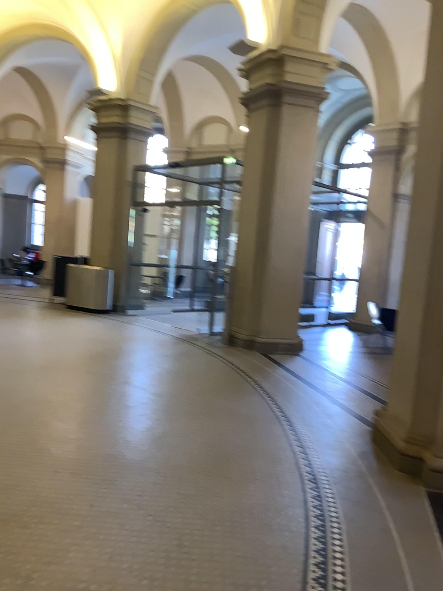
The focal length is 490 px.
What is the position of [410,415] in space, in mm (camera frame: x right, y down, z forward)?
(1457, 969, 3758)

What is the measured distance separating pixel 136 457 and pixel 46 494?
0.74 meters

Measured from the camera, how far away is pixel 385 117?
4.21 m

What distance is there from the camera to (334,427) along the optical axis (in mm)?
4449

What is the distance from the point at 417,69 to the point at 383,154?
2.32 ft

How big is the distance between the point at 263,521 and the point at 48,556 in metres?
1.17

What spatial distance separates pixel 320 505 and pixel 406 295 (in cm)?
167

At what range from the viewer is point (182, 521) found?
9.04 ft

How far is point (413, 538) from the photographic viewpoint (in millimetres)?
2799

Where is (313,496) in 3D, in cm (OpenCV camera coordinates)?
(61, 135, 318)

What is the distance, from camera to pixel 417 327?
11.9ft

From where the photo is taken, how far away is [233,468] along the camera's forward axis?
3471mm

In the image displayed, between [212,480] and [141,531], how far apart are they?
0.74m

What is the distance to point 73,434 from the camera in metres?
3.85

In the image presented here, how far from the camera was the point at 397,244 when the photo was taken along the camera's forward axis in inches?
161

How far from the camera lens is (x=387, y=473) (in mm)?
3602

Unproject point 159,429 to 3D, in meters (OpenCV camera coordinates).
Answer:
(-0.51, 1.17, 4.10)
